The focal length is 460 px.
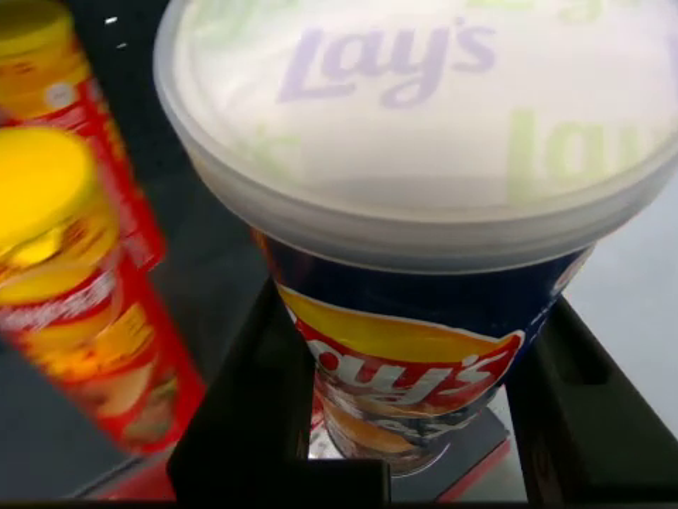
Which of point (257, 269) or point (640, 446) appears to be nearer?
point (640, 446)

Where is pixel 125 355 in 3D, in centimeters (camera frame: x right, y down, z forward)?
(-10.6, 5.0, 23.6)

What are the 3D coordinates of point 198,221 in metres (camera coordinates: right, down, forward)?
(-0.136, -0.032, 0.461)

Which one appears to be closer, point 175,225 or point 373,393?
point 373,393

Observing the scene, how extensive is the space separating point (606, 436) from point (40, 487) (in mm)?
344

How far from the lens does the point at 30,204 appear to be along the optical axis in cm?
17.8

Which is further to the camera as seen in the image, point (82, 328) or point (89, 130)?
point (89, 130)

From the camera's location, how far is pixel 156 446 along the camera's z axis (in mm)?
302

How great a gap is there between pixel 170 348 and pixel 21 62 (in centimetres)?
18.8

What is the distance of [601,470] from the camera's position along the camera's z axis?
0.200 ft

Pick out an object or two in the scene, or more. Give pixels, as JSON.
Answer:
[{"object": "blue can", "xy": [432, 212]}]

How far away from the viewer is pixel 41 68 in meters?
0.286

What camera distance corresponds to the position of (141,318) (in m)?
0.234

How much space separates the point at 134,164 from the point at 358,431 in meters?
0.463

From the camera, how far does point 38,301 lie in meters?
0.193

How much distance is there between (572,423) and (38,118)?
0.345 m

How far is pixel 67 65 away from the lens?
11.67 inches

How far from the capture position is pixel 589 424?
6.7 centimetres
